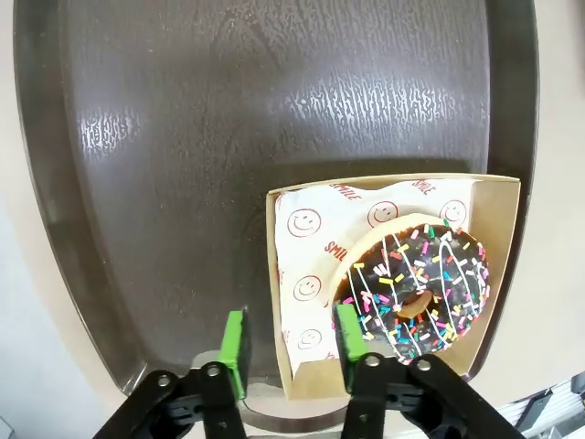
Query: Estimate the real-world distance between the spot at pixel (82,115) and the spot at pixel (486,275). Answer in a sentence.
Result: The vector from the spot at pixel (82,115) to the spot at pixel (486,275) has a length of 25.1 cm.
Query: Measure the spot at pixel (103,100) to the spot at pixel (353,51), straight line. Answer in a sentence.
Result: The direct distance between the spot at pixel (103,100) and the spot at pixel (353,51) works out to 14.1 cm.
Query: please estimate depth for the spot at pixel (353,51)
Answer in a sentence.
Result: The camera is separated from the spot at pixel (353,51) by 15.2 cm.
